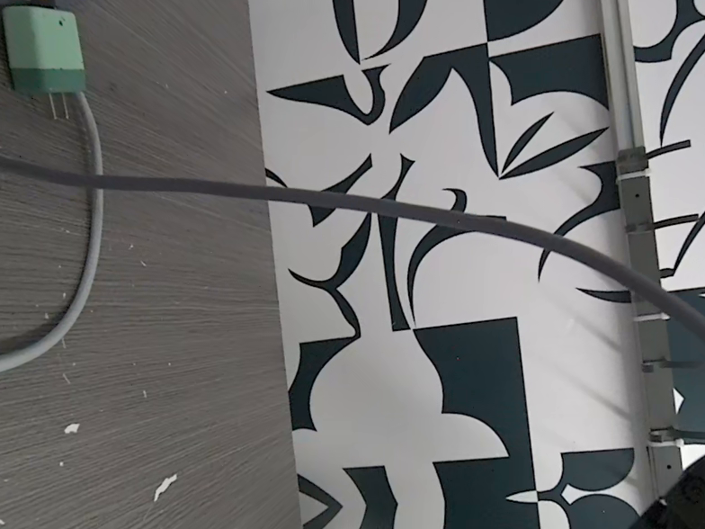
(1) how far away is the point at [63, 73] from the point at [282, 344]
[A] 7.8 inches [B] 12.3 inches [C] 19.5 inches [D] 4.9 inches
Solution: [C]
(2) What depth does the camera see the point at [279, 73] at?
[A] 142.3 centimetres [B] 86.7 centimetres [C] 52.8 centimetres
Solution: [B]
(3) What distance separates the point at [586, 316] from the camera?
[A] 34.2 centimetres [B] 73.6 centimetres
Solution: [B]
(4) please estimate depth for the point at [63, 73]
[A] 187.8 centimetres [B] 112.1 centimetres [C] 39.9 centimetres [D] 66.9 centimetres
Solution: [C]
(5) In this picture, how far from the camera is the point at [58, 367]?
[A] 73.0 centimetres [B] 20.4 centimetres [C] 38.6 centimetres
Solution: [C]
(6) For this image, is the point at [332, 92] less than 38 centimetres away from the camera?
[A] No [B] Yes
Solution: [A]
